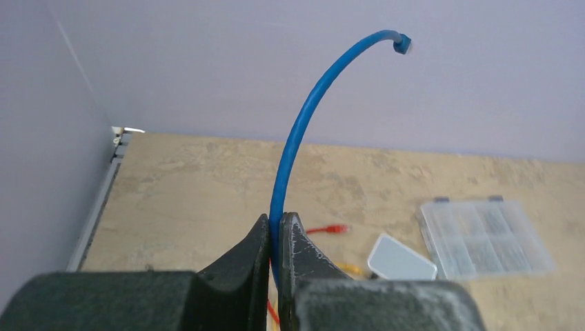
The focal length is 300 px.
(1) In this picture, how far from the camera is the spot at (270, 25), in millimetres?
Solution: 412
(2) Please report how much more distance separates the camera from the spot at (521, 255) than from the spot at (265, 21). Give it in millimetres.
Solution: 89
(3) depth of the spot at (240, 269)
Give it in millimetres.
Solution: 77
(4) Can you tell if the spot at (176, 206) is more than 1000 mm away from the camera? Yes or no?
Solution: no
